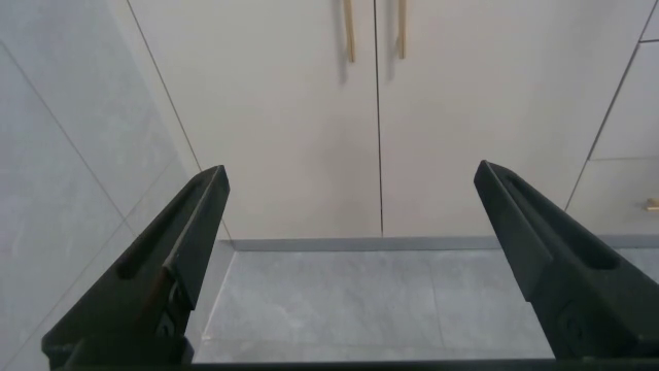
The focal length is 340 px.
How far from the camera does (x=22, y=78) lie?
0.416 metres

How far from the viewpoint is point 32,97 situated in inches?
16.83

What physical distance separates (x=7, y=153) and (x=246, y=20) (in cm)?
38.0

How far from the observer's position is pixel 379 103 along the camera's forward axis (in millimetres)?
638

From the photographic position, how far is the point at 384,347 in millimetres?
753

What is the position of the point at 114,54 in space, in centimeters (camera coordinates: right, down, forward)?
(-36.6, -22.9, 56.1)

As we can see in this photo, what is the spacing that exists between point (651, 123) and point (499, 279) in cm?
45.8

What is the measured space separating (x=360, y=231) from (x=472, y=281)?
316 mm

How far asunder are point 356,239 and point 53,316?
67.5cm

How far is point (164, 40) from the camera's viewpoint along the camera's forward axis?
1.912 feet

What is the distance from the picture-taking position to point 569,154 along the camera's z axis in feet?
2.214

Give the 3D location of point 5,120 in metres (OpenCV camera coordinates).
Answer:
(-0.393, -0.083, 0.398)

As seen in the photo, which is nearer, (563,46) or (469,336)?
(563,46)

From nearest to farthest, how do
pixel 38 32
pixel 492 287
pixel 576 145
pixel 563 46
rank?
pixel 38 32 → pixel 563 46 → pixel 576 145 → pixel 492 287

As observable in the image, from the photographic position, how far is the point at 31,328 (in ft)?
1.383

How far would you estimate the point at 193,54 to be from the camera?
59.4 cm

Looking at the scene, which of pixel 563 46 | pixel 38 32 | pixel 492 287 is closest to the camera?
pixel 38 32

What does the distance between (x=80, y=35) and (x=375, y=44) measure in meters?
0.460

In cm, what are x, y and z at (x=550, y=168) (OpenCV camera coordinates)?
(46.7, -4.3, 70.1)

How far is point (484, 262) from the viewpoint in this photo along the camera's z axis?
0.900m

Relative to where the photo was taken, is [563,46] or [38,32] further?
[563,46]

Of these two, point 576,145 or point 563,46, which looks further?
point 576,145

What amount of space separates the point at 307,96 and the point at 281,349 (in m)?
0.566
